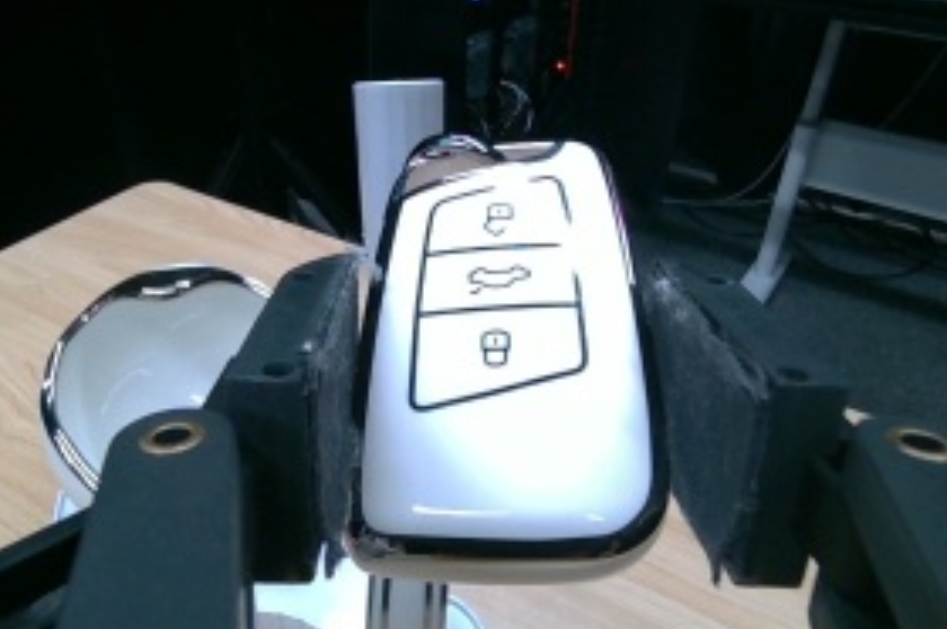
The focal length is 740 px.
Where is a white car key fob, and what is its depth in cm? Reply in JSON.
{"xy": [509, 492], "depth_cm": 8.4}
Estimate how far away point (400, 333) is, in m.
0.099
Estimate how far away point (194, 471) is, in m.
0.065
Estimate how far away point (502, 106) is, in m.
1.848
